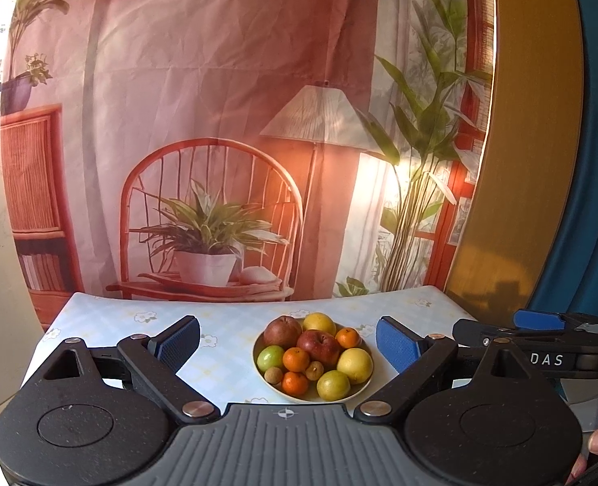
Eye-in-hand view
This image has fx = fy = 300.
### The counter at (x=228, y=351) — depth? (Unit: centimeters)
47.3 centimetres

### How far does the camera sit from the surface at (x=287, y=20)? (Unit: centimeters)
48.0 centimetres

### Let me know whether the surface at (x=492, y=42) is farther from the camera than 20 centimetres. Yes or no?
yes

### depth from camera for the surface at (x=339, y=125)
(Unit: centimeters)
60.0 centimetres

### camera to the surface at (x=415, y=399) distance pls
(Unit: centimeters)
6.4 centimetres

